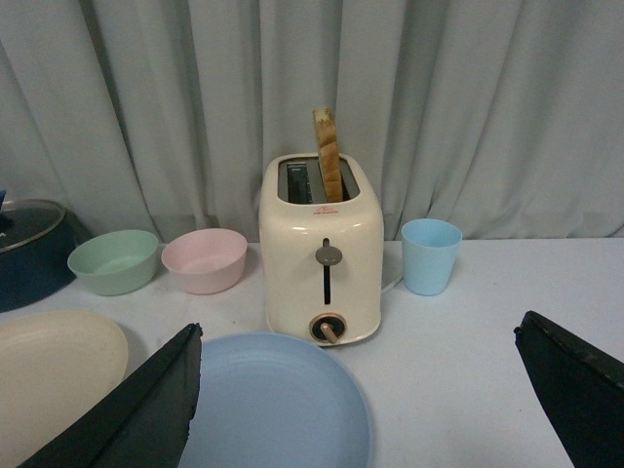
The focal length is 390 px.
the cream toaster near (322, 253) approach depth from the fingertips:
22.8 centimetres
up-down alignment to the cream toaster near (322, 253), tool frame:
12.1 centimetres down
